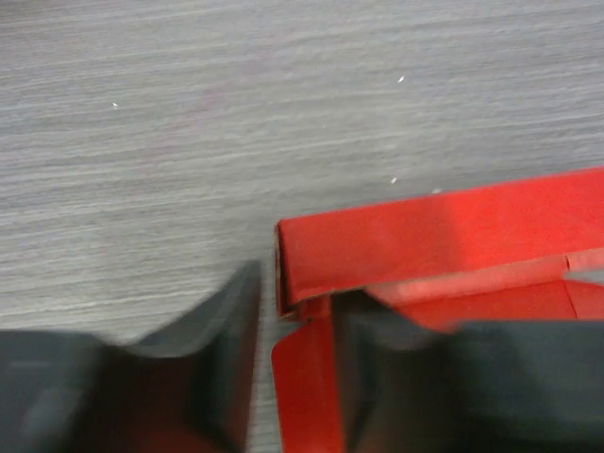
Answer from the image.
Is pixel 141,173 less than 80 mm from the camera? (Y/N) N
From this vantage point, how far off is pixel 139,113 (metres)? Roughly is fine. It's about 0.20 m away.
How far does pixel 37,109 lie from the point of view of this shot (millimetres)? That's 201 mm.
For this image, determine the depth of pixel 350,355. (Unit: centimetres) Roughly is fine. That's 10 cm.
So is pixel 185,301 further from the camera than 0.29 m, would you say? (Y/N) N
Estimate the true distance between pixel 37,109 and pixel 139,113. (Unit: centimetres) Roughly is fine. Looks like 6 cm.
